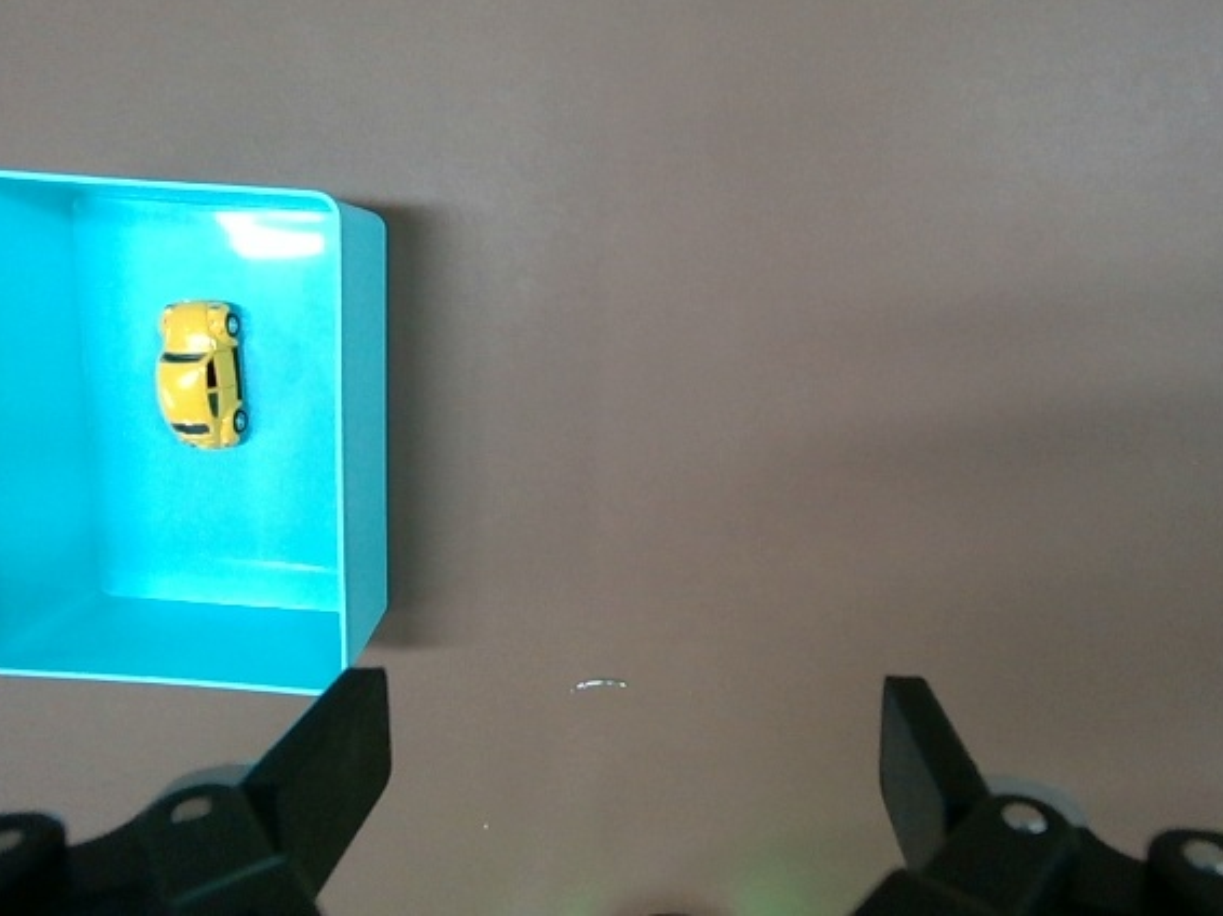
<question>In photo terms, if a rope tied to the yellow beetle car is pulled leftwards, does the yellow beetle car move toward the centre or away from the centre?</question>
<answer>away from the centre</answer>
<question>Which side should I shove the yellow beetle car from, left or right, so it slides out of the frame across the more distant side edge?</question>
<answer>left</answer>
